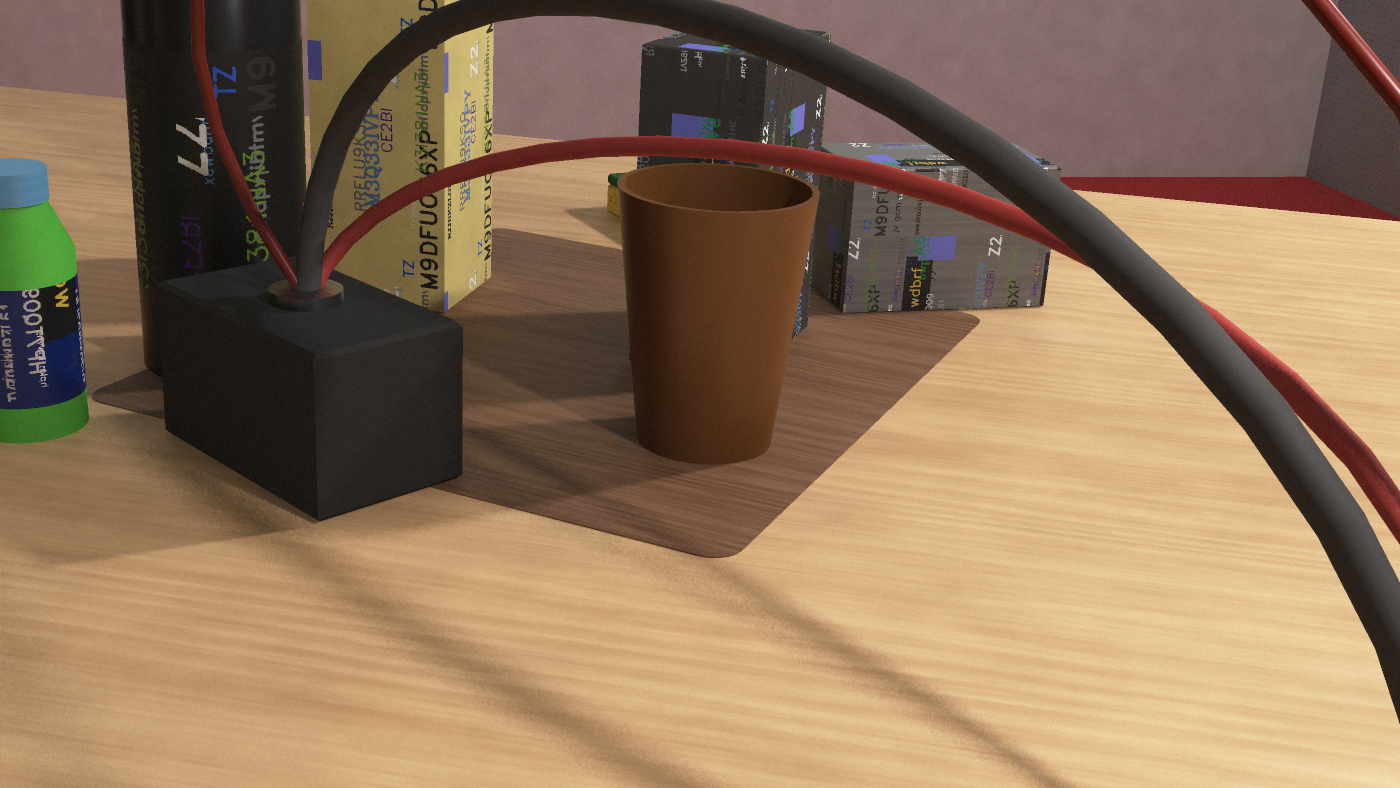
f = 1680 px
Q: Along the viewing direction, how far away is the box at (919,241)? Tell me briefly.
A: About 90.2 cm.
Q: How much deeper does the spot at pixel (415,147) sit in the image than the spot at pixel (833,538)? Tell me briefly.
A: The gap is 19.7 cm.
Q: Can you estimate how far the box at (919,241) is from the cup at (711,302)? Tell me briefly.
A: Approximately 26.2 cm.
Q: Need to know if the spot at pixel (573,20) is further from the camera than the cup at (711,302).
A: yes
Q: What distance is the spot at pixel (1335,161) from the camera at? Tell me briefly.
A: Around 435.0 cm.
